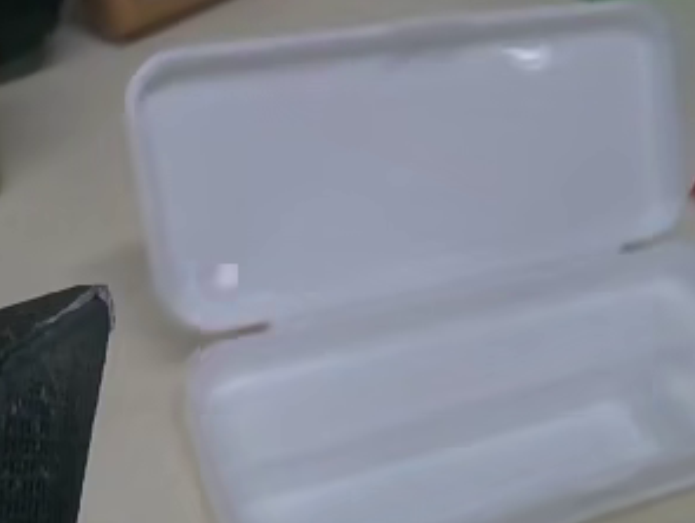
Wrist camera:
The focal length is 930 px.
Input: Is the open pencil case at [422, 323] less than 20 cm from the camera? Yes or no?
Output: no
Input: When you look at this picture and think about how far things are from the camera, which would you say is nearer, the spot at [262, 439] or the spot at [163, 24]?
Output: The spot at [262, 439], by the look of it.
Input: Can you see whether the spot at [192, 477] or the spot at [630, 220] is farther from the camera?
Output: The spot at [630, 220] is farther.
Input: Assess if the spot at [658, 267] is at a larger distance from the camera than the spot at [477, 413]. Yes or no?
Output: yes
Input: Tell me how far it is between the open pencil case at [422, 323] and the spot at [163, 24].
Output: Somewhere around 30.1 cm.
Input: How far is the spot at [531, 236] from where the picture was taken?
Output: Roughly 34.6 cm from the viewpoint.
